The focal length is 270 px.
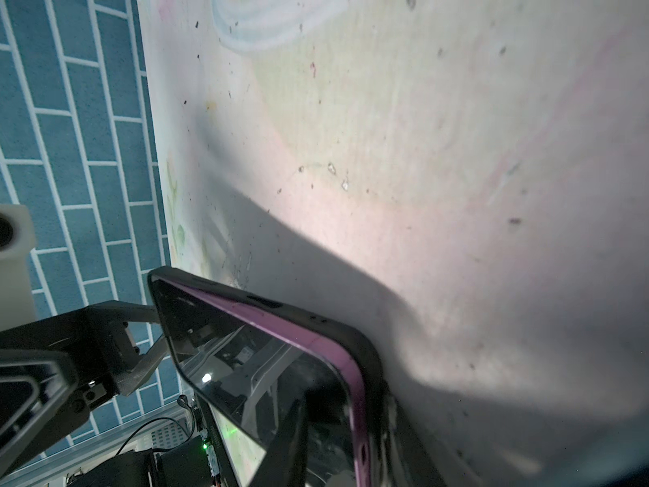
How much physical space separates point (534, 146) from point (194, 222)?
304 mm

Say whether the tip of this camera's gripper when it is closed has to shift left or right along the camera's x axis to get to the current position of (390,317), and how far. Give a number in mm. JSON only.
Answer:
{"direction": "right", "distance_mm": 17}

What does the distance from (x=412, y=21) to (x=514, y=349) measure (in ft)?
0.250

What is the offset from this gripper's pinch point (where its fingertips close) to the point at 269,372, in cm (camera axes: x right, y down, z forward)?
(-2.6, -0.6, 1.7)

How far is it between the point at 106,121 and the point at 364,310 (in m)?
0.517

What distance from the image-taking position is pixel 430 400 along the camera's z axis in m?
0.078

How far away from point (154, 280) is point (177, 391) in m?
0.675

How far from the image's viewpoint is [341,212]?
100mm

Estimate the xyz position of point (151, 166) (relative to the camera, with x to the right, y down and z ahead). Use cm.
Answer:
(-29.2, -12.2, 49.0)

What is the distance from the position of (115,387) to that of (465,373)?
226mm

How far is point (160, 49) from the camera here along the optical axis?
303 millimetres

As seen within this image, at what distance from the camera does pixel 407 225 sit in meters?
0.077

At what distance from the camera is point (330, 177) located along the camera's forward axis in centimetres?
10.2

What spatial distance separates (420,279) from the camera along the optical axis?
0.076m

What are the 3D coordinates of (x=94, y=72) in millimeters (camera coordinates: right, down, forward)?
(-319, -223, 412)

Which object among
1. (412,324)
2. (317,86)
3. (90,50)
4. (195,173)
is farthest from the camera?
(90,50)

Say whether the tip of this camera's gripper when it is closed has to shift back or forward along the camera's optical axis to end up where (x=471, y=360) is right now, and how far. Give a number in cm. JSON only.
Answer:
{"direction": "back", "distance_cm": 2.7}

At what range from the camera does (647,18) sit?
0.126 feet

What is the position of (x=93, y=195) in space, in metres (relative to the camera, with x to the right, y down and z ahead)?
(-0.364, -0.070, 0.460)

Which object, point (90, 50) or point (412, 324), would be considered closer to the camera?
point (412, 324)

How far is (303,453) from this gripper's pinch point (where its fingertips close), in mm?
17

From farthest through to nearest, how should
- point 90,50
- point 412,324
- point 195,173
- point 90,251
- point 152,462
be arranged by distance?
point 90,251 → point 90,50 → point 152,462 → point 195,173 → point 412,324

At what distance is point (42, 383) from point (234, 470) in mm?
267

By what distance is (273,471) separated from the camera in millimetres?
60

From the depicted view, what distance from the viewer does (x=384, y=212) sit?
8.3cm

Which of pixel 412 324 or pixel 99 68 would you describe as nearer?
pixel 412 324

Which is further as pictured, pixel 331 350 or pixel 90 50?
pixel 90 50
